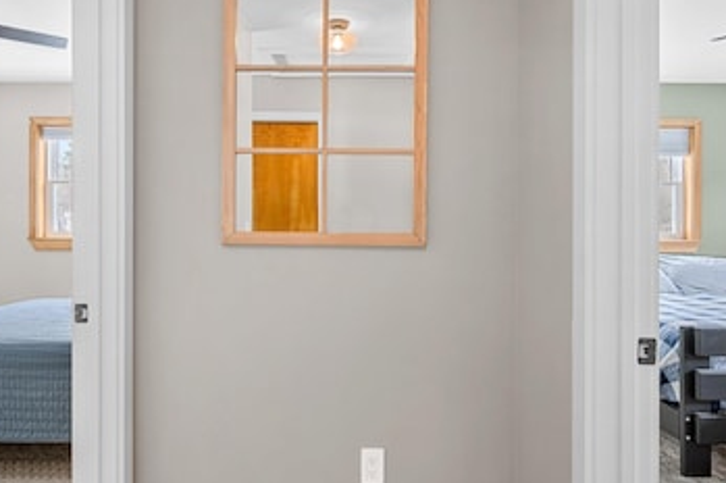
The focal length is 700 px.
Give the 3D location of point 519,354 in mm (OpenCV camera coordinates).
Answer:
(460, 333, 2132)

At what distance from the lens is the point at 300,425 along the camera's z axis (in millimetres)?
2186

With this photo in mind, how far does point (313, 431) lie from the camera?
219cm

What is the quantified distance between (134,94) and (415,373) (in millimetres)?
1203

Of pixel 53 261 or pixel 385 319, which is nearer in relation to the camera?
pixel 385 319

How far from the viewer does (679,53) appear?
16.7 ft

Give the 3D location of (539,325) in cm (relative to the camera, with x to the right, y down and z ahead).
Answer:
(47, 22, 193)

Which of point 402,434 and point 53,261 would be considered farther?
point 53,261

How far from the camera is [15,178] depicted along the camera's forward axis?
6.08m

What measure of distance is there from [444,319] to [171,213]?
0.90m

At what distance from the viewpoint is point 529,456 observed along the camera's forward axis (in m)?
2.04

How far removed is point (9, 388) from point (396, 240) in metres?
2.13

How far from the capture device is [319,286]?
85.4 inches

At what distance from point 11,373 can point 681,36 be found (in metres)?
4.45

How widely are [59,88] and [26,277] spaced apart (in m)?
1.70

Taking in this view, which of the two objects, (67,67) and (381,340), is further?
(67,67)

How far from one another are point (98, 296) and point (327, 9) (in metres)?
1.10

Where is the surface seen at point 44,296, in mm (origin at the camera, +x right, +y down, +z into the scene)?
(-2817, 483, 6144)

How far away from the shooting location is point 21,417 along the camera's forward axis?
320 centimetres

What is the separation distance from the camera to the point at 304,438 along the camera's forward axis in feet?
7.18

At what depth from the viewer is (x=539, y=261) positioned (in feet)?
6.36
